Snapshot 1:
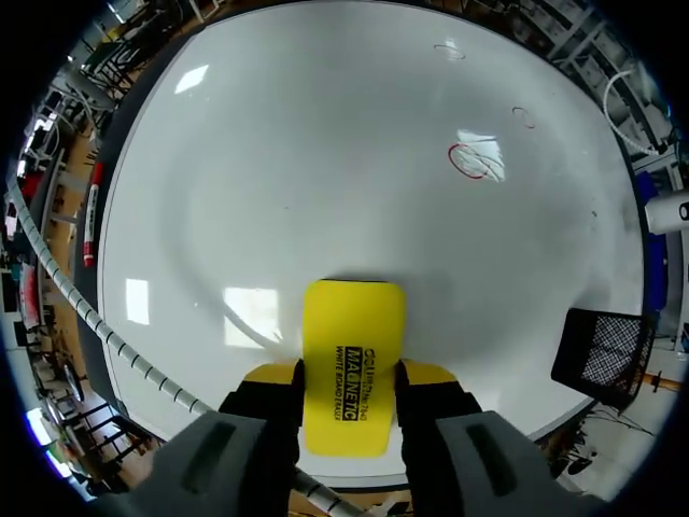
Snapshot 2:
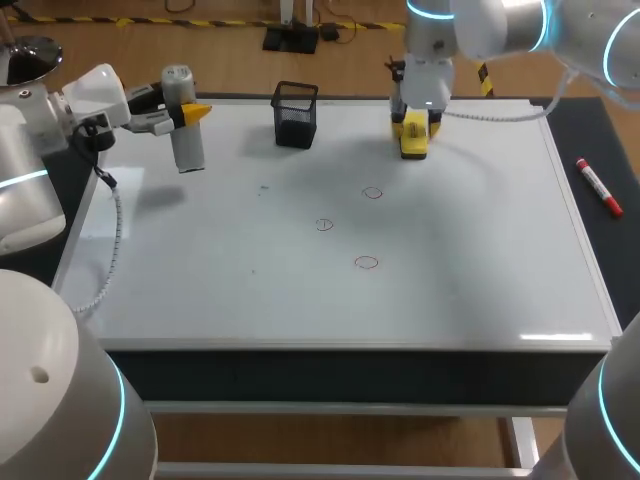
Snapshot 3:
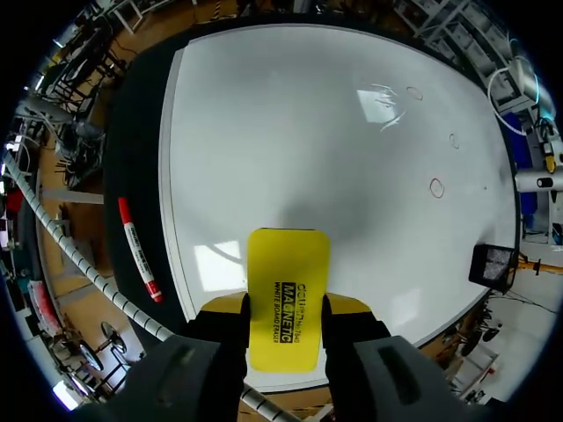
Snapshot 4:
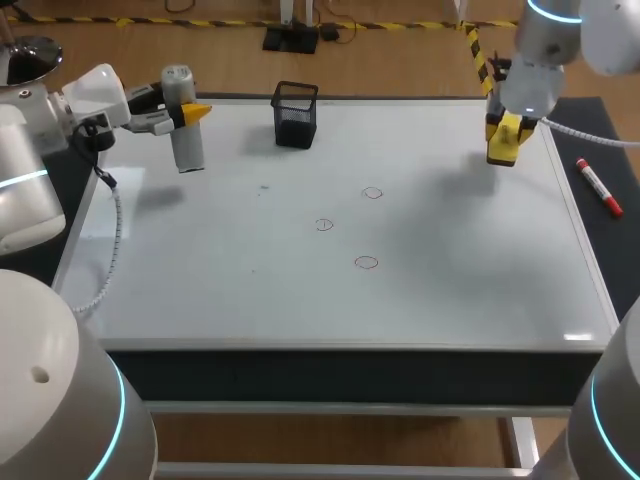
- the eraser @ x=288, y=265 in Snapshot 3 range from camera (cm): 10.6
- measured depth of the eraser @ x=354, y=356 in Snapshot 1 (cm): 10.5
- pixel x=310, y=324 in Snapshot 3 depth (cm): 10.3
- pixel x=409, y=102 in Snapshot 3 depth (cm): 19.8
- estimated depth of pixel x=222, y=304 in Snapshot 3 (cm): 9.1
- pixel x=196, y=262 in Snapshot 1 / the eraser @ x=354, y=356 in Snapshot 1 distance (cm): 12.1
